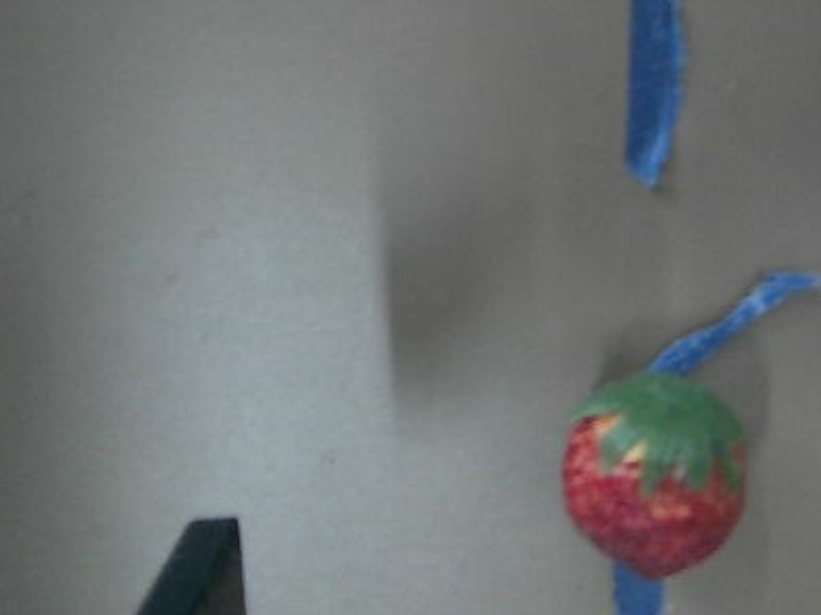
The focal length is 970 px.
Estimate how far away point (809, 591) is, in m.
0.179
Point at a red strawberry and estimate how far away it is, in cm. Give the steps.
Pixel: (655, 453)
Edge pixels: (586, 401), (725, 539)
Apparent size = √((725 − 586)² + (539 − 401)²) = 196 px
Physical size ≈ 3.0 cm
Depth = focal length × physical size ÷ apparent size = 970 × 3.0 ÷ 196 = 14.8 cm
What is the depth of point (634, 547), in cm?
15.4
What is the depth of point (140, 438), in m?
0.189
